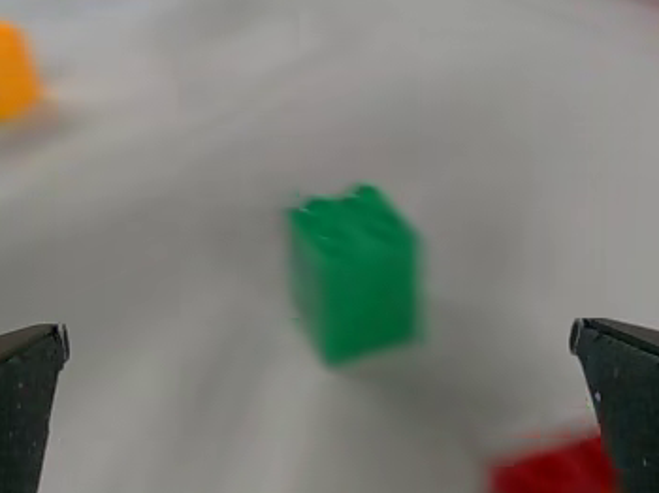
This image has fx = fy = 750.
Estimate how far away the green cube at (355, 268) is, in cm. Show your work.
Actual span ~ 4.6 cm
Endpoints: (338, 197), (376, 349)
Apparent span = sqrt((376 - 338)**2 + (349 - 197)**2) = 157 px
Depth = focal length * actual span / apparent span = 750 * 4.6 / 157 = 22.0 cm
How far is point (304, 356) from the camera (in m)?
0.228
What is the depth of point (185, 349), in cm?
23.5
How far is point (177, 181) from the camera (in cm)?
31.8
